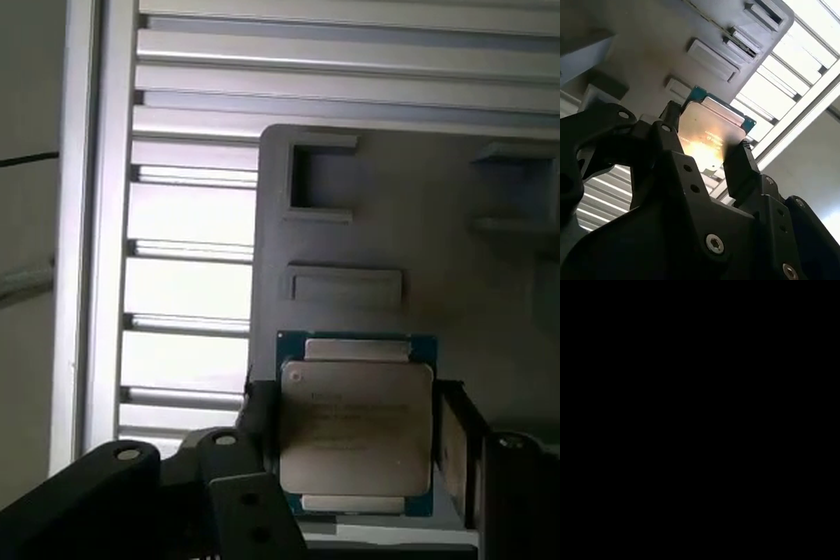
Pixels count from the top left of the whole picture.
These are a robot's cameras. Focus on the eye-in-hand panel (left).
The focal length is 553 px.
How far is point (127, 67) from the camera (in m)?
0.288
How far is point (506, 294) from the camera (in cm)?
28.4
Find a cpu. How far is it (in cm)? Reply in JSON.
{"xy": [357, 407], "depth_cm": 15.4}
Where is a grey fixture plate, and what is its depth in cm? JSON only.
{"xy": [450, 269], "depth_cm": 28.3}
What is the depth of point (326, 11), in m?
0.286
